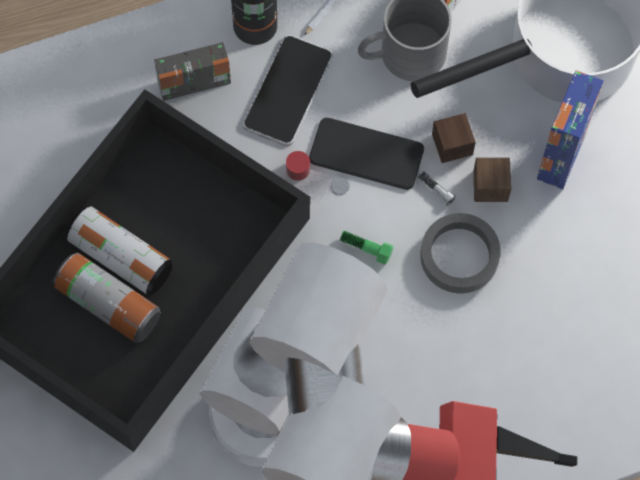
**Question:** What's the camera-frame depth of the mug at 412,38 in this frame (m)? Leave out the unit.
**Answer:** 2.62

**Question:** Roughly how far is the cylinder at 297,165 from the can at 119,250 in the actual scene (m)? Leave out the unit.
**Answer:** 0.26

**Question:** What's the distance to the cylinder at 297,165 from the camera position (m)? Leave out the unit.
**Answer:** 2.53

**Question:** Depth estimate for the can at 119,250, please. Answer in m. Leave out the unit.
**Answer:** 2.45

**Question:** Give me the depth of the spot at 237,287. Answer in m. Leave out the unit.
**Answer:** 2.41

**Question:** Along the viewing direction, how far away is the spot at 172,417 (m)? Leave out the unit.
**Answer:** 2.43

